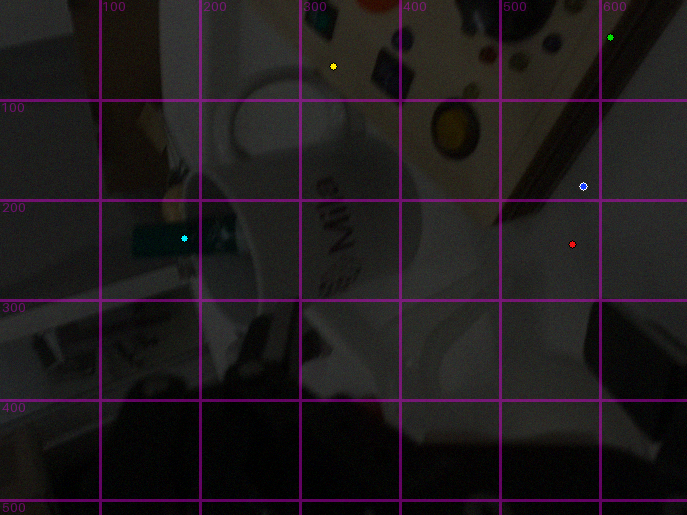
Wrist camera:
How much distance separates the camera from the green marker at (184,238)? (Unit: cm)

About 27.3 cm

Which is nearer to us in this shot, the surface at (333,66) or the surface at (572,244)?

The surface at (572,244)

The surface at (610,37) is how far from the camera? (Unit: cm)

About 15.4 cm

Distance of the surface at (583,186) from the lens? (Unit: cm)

About 19.7 cm

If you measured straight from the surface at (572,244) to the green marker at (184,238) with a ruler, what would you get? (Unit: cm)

About 18.5 cm

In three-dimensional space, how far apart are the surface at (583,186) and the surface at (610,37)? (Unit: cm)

About 5.8 cm

